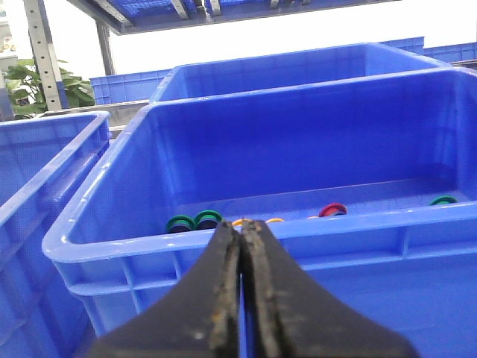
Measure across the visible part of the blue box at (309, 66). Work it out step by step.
True span ≈ 43.4 cm
Opposite edges: (158, 85), (414, 54)
Apparent span = √((414 - 158)² + (85 - 54)²) = 258 px
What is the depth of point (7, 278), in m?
0.261
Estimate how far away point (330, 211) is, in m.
0.451
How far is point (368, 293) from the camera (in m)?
0.232
